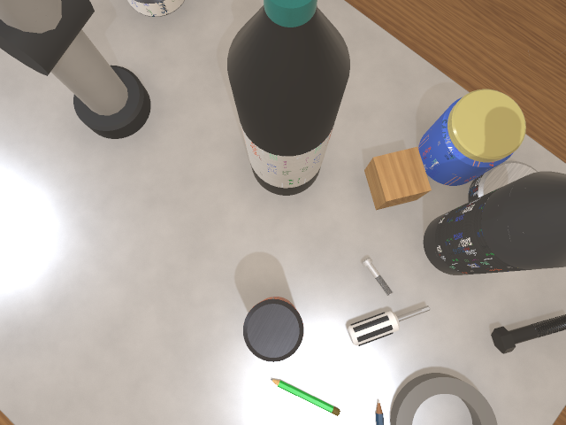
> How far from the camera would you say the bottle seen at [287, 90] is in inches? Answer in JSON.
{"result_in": 10.5}
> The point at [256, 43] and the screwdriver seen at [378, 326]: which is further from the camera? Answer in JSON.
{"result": "screwdriver seen at [378, 326]"}
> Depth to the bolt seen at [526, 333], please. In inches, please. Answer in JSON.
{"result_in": 18.4}
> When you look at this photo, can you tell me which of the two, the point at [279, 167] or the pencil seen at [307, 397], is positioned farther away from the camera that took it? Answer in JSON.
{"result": "pencil seen at [307, 397]"}
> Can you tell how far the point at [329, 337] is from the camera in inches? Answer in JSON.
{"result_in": 19.1}
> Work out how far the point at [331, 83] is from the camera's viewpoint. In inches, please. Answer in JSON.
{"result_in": 10.9}
